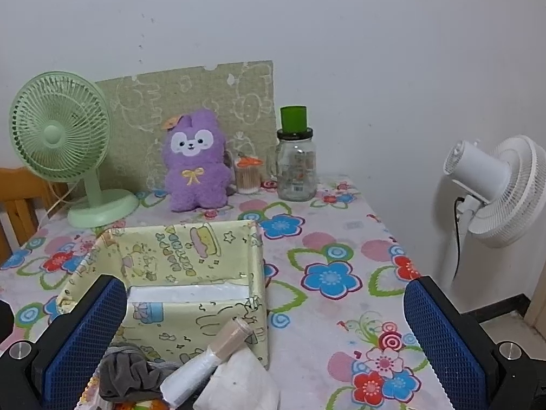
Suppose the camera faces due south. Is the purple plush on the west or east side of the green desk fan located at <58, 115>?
west

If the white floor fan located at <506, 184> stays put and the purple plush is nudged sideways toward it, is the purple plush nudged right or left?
right

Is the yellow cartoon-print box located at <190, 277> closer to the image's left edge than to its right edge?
yes

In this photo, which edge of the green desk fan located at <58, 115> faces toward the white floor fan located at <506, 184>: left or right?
right

